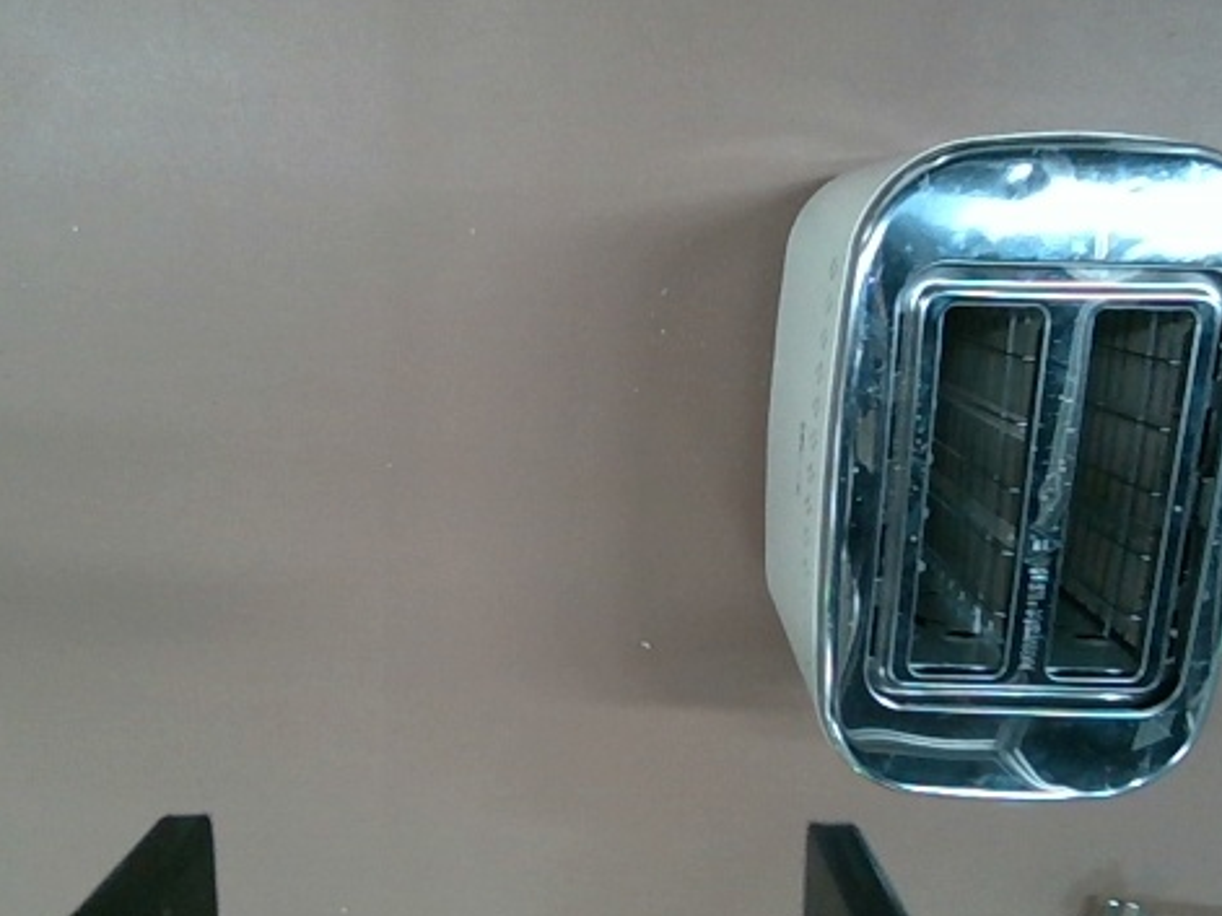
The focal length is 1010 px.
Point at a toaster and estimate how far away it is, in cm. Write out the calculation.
Pixel: (1031, 325)
Endpoints: (985, 794), (1045, 135)
Apparent size = √((1045 - 985)² + (794 - 135)²) = 662 px
Real size ≈ 24.4 cm
Depth = focal length · real size / apparent size = 1010 · 24.4 / 662 = 37.2 cm
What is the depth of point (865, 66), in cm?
49.6
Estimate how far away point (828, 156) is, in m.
0.507
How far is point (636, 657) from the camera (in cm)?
57.6
